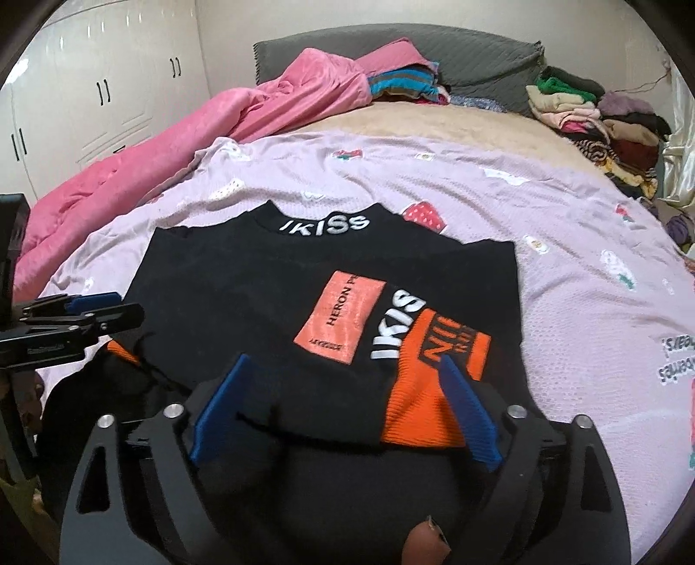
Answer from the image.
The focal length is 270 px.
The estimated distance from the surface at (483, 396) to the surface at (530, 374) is 0.114 m.
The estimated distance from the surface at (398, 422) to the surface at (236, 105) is 0.942 m.
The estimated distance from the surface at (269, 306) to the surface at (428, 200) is 0.240 m.
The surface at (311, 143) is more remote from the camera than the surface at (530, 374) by 0.399 m.
